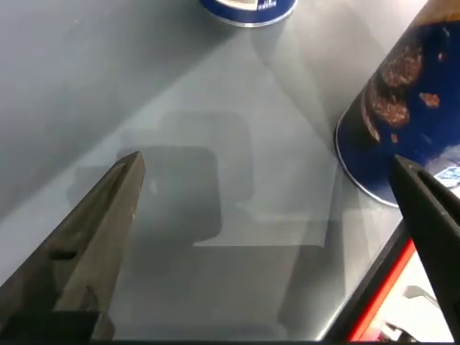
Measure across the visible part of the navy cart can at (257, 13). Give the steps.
Physical size ≈ 4.7 cm
Edges: (212, 13), (289, 13)
Size in pixels = 289 - 212 = 77 px
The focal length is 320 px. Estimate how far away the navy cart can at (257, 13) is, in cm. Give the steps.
Depth = focal length * physical size / size in pixels = 320 * 4.7 / 77 = 19.5 cm
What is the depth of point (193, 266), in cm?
13.8
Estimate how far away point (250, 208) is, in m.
0.149
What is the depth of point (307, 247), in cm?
14.4
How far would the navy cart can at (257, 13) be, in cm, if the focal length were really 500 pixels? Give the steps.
Depth = focal length * physical size / size in pixels = 500 * 4.7 / 77 = 30.5 cm
